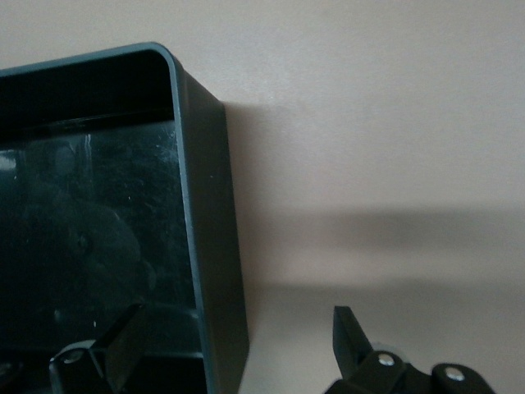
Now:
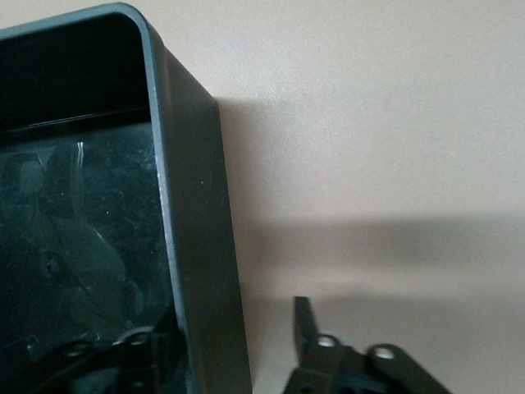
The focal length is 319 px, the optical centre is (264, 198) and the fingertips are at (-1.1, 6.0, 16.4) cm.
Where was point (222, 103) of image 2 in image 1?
[228, 107]
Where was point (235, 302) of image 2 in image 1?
[238, 283]
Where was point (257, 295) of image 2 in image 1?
[257, 273]
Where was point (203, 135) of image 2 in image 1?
[213, 137]
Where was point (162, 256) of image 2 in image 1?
[175, 236]
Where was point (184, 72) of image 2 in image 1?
[199, 88]
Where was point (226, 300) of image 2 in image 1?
[231, 283]
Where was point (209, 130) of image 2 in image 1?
[218, 133]
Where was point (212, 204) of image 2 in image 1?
[220, 195]
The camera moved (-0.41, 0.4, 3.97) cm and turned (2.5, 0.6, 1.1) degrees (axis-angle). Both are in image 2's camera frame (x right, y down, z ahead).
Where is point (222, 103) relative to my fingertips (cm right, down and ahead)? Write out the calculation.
In image 1: (228, 107)
Lens distortion: small
With the camera's turn undone = (228, 107) rotated by (-2.5, -0.6, -1.1) degrees = (223, 123)
Disparity in y = 123 - 103 = 20 px
Pixels from centre = 123 - 198 = -75 px
Depth = (focal length × move down - pixels from centre × move ahead) / disparity = (319 × 0.4 - (-75) × 3.97) / 20 = (127.6 - (-297.75)) / 20 = 425.35 / 20 = 21.3 cm
Right of the camera = (x - centre x) × depth / focal length = (222 - 264) × 21.3 / 319 = -2.8 cm
Down from the camera = (y - centre y) × depth / focal length = (103 - 198) × 21.3 / 319 = -6.3 cm
Offset = (right, down, depth) - fingertips = (-2.8, -6.3, 21.3) - (-1.1, 6.0, 16.4) = (-1.7, -12.3, 4.9) cm
Between the fingers? no
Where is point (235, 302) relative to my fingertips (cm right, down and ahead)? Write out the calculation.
In image 1: (238, 283)
Lens distortion: small
With the camera's turn undone = (238, 283) rotated by (-2.5, -0.6, -1.1) degrees = (236, 299)
Disparity in y = 299 - 302 = -3 px, too small to triangulate
Depth by eye ≈ 20.8 cm
Right of the camera = (x - centre x) × depth / focal length = (235 - 264) × 20.8 / 319 = -1.9 cm
Down from the camera = (y - centre y) × depth / focal length = (302 - 198) × 20.8 / 319 = 6.8 cm
Offset = (right, down, depth) - fingertips = (-1.9, 6.8, 20.8) - (-1.1, 6.0, 16.4) = (-0.8, 0.8, 4.4) cm
Between the fingers? no
